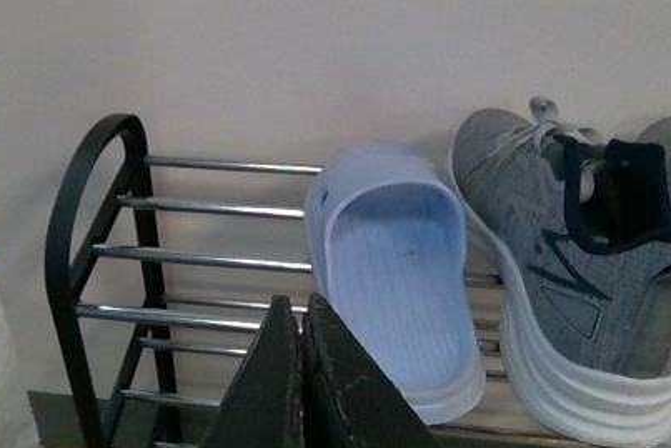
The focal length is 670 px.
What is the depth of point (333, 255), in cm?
43.7
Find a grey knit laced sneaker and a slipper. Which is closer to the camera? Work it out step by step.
Grey knit laced sneaker: pixel (570, 215), depth ≈ 33.2 cm
Slipper: pixel (385, 224), depth ≈ 46.4 cm
Compare the depths: 33.2 < 46.4
Closer to the camera: grey knit laced sneaker
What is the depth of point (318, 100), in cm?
55.4
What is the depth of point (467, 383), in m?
0.34
